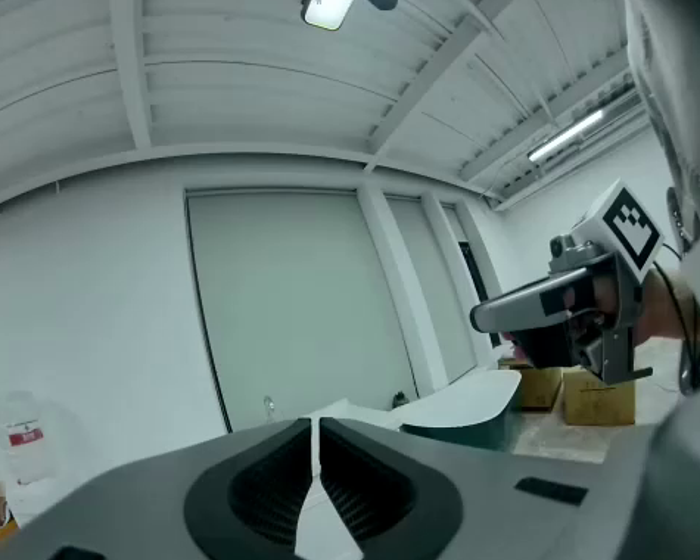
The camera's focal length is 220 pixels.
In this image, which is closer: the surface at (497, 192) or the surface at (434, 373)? The surface at (434, 373).
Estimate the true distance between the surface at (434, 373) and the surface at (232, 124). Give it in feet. 7.9 feet.
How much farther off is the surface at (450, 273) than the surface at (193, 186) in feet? 3.9 feet.
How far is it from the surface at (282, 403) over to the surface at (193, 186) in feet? 5.3 feet.
